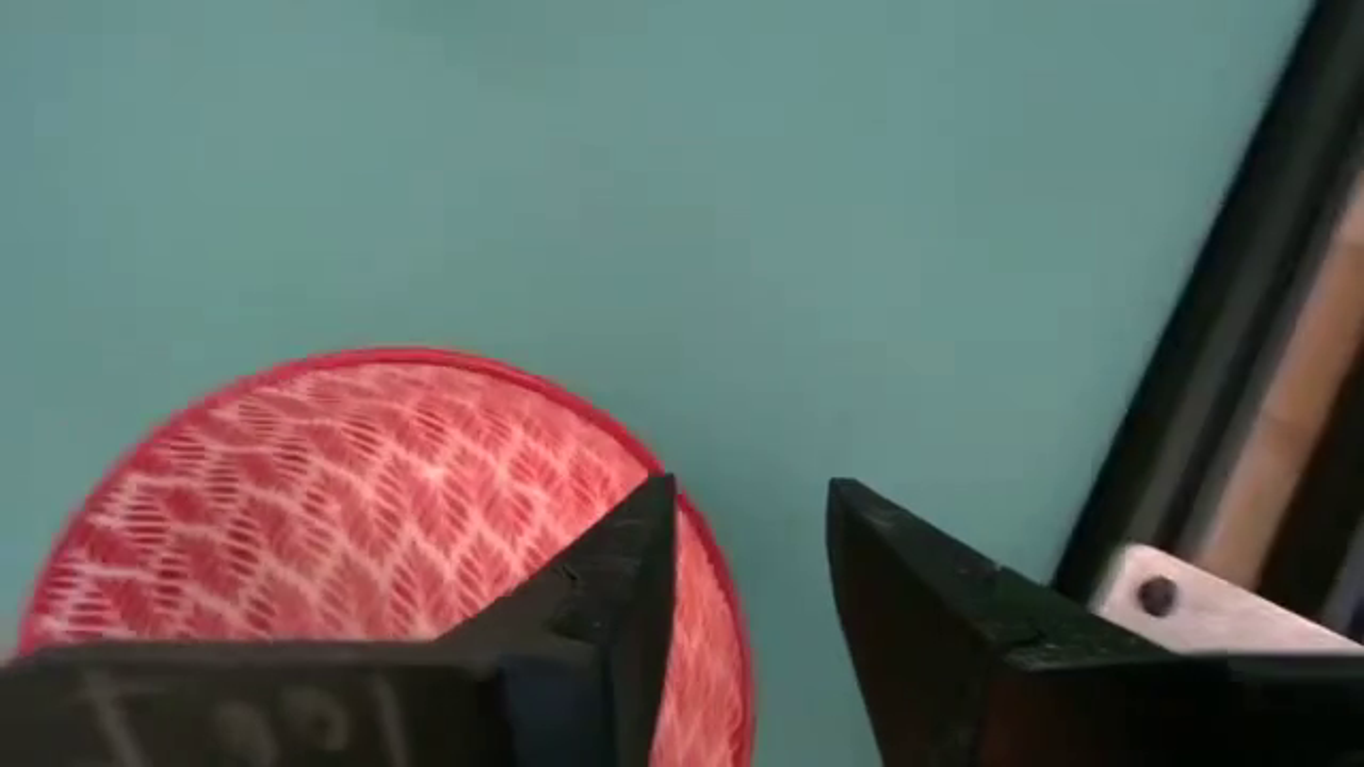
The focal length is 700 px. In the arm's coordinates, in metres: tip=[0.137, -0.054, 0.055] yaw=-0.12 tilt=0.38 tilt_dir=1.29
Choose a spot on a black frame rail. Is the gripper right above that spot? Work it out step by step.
Black frame rail: pixel (1215, 365)
Going straight down, the gripper lands at: (712, 463)
Gap right in the image ≈ 0.138 m
Gap up in the image ≈ 0.027 m
Image right, in the arm's axes = (cos(yaw), sin(yaw)) = (cos(-0.12), sin(-0.12)) = (0.993, -0.120)
Image up, in the arm's axes = (-sin(yaw), cos(yaw)) = (0.120, 0.993)
Move = gap right · image right + gap up · image up = 0.138 · (0.993, -0.120) + 0.027 · (0.120, 0.993) = (0.140, 0.010) m
Goal = tip + move = (0.137, -0.054) + (0.140, 0.010) = (0.277, -0.044) m
Length of the move = √(0.140² + 0.010²) = 0.140 m
Lined up (within 0.02 m)? 0.140 ≥ 0.02, so no
